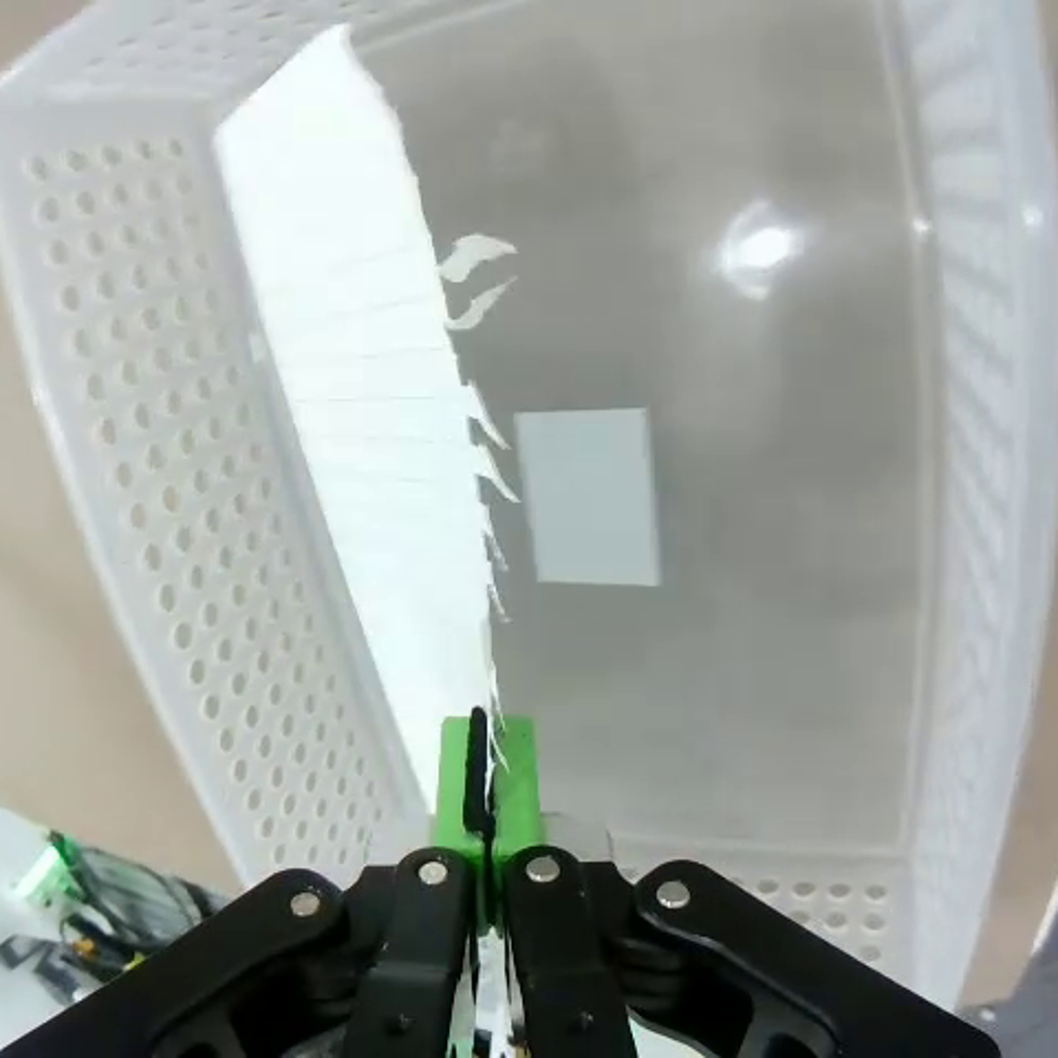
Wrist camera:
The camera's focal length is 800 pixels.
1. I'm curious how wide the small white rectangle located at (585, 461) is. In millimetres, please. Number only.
35
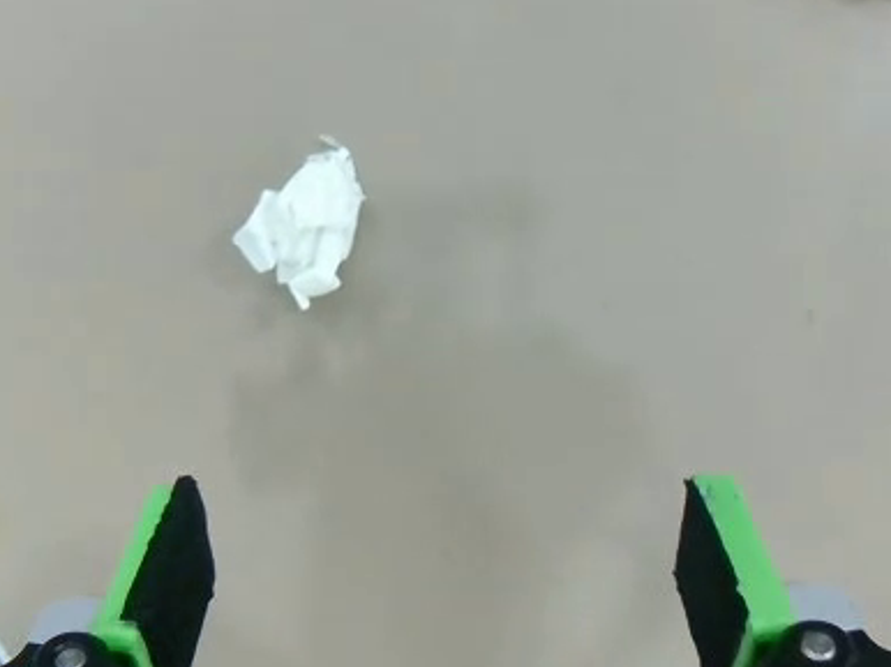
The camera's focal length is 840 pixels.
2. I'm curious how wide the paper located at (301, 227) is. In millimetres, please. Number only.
49
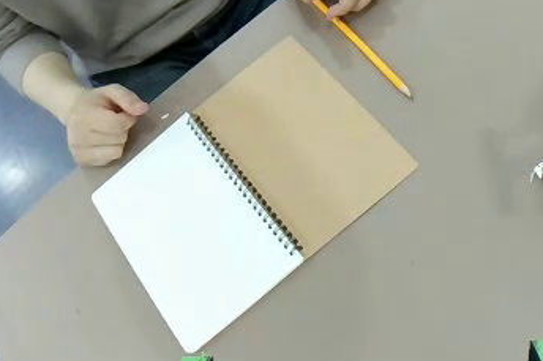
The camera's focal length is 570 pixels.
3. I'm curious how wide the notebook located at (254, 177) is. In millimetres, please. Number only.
278
